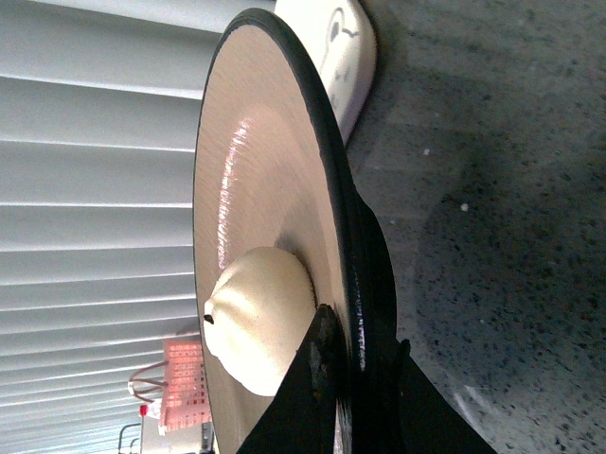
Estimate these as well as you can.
Q: Compared with the plate located at <242, 170>, is pixel <481, 61> farther from the camera? (Y/N)
A: N
Q: Where along the depth axis is the bun located at <259, 322>, counting from the camera (cm)? Reply in plain English.
A: The bun located at <259, 322> sits 13.8 centimeters from the camera.
Q: pixel <1, 119> vs pixel <541, 334>, which is further away
Reply in plain English.
A: Given pixel <1, 119> and pixel <541, 334>, the farther one from the lens is pixel <1, 119>.
Q: What's the camera's distance to pixel <247, 225> (cm)? Reply in plain English.
A: The distance from the camera to pixel <247, 225> is 21.8 centimeters.
Q: Which is the more faraway one, pixel <252, 46> or pixel <311, 352>? Reply in plain English.
A: Of pixel <252, 46> and pixel <311, 352>, the more distant from the viewpoint is pixel <252, 46>.
